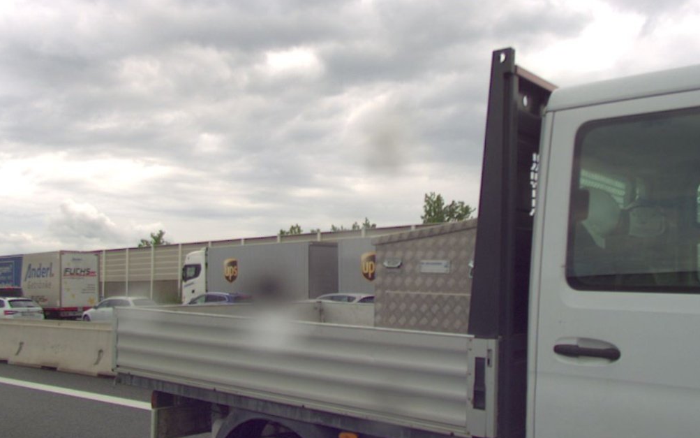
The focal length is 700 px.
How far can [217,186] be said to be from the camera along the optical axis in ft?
13.6

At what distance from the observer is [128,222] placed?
4.41 metres

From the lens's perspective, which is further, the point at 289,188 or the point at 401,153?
the point at 289,188

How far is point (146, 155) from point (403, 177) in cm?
179

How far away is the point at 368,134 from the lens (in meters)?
3.57

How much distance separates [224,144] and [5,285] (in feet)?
146

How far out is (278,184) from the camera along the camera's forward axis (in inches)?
148

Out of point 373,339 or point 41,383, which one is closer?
point 373,339

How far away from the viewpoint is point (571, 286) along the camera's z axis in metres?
2.67

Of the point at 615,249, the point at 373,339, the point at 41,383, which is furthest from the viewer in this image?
the point at 41,383

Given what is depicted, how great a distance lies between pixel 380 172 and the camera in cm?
340

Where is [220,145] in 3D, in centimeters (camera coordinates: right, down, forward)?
(-78, -43, 422)

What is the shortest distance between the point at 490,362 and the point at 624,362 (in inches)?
20.4

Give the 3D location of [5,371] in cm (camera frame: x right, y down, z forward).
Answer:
(-674, 287, 1316)

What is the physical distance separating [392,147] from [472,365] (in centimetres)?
99

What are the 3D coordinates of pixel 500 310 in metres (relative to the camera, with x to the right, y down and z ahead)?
(0.61, 0.36, 2.85)

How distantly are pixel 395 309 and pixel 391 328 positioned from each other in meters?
0.09

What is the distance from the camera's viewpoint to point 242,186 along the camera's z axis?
4.00 metres

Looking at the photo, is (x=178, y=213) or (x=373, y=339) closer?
(x=373, y=339)

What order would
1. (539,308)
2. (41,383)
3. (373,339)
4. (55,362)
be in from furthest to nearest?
(55,362) → (41,383) → (373,339) → (539,308)

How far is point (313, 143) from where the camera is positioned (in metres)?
3.73

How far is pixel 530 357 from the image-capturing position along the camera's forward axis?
2.73 m

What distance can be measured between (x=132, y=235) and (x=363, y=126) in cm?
181
